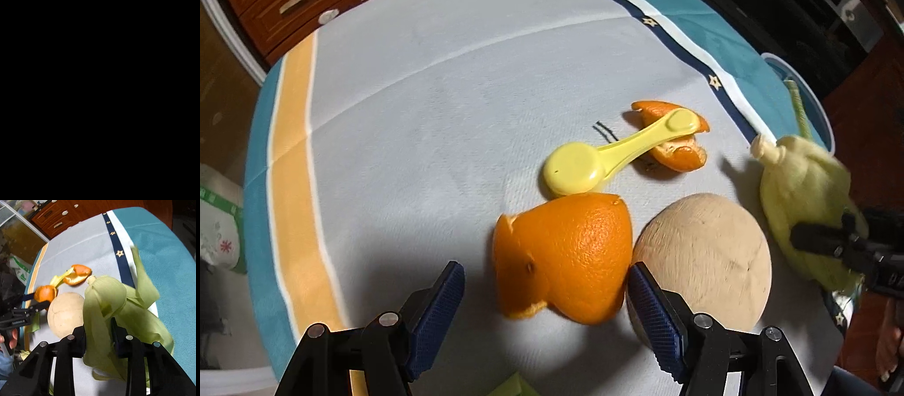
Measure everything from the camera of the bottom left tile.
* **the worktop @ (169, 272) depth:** 4.8 inches
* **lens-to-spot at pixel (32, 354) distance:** 2.0 inches
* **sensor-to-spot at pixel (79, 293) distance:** 7.2 inches
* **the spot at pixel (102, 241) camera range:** 8.1 inches
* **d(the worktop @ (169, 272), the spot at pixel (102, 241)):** 6.8 inches
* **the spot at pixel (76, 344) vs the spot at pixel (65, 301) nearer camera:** the spot at pixel (76, 344)
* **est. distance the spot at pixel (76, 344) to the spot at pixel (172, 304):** 5.5 inches
